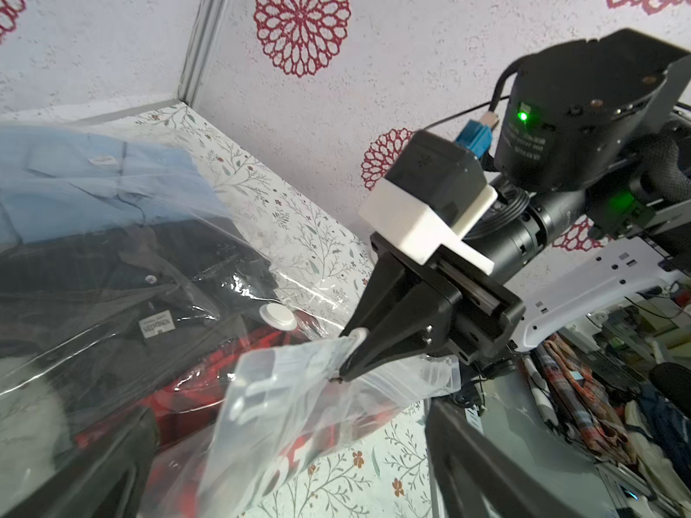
I'm wondering how far point 242,78 is from the light blue folded shirt at 83,178. Roughly is fine. Answer: 461 millimetres
The dark folded shirt at 106,287 vs the light blue folded shirt at 83,178: is the first one farther from the camera? Reply YES or NO. Answer: NO
Measure how far the dark folded shirt at 106,287 and point 11,183 are from each other. Roughly is fine. Answer: 166 millimetres
From this vantage point, how far off is point 11,183? Roughly is fine. Answer: 271 millimetres
